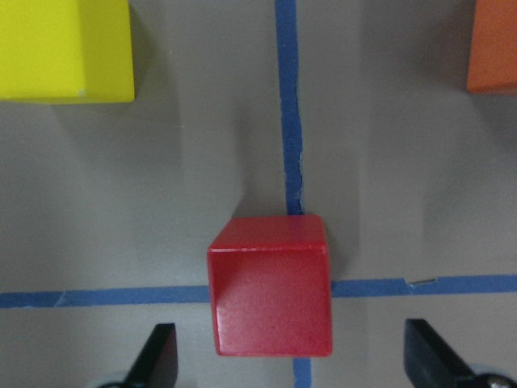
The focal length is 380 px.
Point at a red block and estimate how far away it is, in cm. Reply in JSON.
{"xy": [268, 262], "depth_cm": 15.1}
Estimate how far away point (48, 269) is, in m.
0.215
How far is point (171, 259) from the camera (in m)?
0.206
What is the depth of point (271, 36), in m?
0.180
